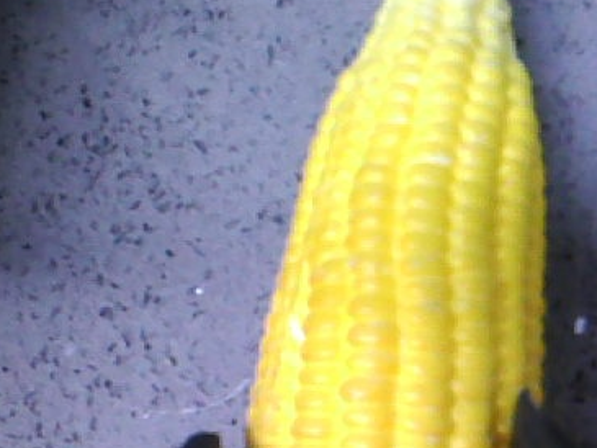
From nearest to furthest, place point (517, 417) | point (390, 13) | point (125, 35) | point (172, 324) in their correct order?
point (517, 417) < point (390, 13) < point (172, 324) < point (125, 35)

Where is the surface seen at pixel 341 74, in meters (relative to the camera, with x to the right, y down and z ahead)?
(0.010, -0.034, 0.185)

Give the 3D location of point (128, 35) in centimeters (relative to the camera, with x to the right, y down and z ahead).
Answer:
(-4.1, -4.6, 20.5)

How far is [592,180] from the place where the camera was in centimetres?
16.2

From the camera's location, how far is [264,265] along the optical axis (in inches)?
6.97

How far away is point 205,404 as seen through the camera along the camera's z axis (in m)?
0.171

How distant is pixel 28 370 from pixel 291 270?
92 millimetres

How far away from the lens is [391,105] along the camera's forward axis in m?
0.123

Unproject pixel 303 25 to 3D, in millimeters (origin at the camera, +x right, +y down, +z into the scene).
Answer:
(1, -46, 192)

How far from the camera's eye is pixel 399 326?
0.105 m

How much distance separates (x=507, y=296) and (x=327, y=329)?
0.086ft

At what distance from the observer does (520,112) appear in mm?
126

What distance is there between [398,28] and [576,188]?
5.5cm

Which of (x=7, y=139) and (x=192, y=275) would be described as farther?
(x=7, y=139)

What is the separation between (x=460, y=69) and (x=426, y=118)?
0.011 meters

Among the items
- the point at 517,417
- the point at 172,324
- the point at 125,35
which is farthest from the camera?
the point at 125,35

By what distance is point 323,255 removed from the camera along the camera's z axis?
4.53 inches

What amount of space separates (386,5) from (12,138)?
10.8cm

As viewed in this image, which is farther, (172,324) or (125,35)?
(125,35)

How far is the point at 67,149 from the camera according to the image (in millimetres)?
201

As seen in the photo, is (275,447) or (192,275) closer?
(275,447)

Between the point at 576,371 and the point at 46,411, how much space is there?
0.374 ft

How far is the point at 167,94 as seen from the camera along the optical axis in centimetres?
19.7
